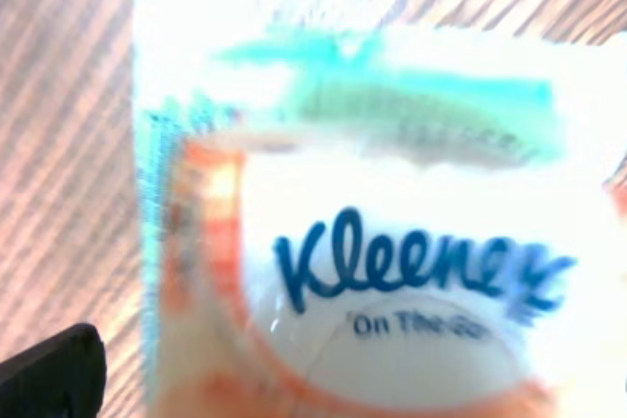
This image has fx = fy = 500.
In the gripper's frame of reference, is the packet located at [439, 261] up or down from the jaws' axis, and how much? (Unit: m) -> down 0.038
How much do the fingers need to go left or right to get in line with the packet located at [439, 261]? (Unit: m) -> right 0.031
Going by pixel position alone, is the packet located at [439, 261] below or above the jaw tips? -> above
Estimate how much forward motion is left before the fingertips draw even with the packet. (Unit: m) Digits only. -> 0.083
